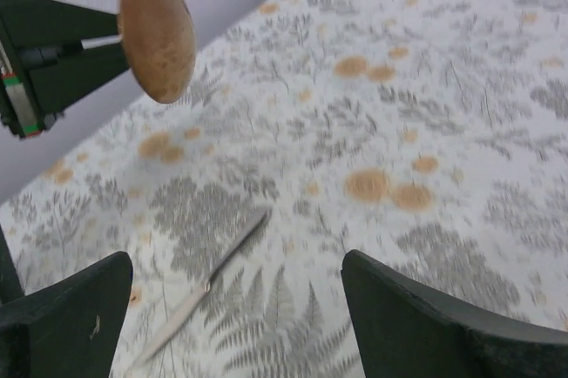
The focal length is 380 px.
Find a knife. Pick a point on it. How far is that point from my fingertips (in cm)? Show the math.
Where the fingertips would meet: at (235, 259), depth: about 14.9 cm
Knife: at (184, 309), depth: about 34.0 cm
Ahead = object depth - fingertip depth = 34.0 - 14.9 = 19.1 cm
Right of the fingertips: about -4.8 cm
Down from the fingertips: about 6.9 cm
Straight-line distance = sqrt(ahead^2 + right^2 + down^2) = sqrt(19.1^2 + (-4.8)^2 + 6.9^2) = 20.9 cm
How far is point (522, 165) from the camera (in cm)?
31.2
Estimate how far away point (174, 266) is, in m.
0.372
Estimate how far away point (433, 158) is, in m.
0.343
